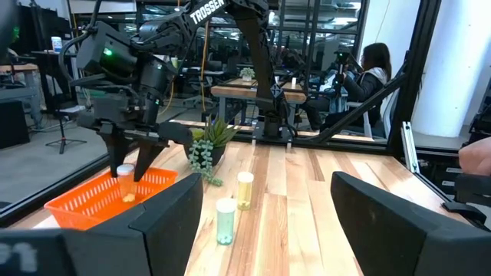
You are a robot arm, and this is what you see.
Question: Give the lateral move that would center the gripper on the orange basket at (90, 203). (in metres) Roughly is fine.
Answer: left: 0.25 m

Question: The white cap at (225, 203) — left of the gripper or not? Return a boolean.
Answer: true

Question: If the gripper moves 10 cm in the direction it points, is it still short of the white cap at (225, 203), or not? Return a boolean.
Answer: true

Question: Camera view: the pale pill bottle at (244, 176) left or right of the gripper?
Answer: left

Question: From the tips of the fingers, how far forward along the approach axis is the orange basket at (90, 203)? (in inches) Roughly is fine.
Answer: 9 in

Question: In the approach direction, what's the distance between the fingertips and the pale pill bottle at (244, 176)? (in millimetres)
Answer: 278 mm

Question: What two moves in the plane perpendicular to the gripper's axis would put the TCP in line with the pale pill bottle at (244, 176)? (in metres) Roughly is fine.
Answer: left: 0.02 m / down: 0.15 m

